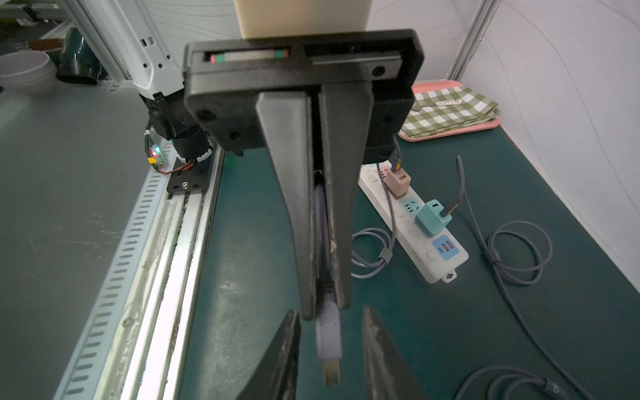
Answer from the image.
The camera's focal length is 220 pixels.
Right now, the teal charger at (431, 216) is 314 millimeters from the gripper tips.
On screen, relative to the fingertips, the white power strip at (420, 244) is higher.
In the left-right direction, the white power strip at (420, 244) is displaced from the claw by 153 millimeters right.
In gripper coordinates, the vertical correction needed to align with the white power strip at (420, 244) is 151 millimeters down.
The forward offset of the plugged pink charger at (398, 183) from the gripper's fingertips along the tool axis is 298 millimeters.
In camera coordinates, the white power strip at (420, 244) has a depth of 379 millimeters.
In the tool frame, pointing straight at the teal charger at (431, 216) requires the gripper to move down.
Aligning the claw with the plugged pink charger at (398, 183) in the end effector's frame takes 119 millimeters right and 69 millimeters down.
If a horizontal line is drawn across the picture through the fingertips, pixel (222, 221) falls above it.
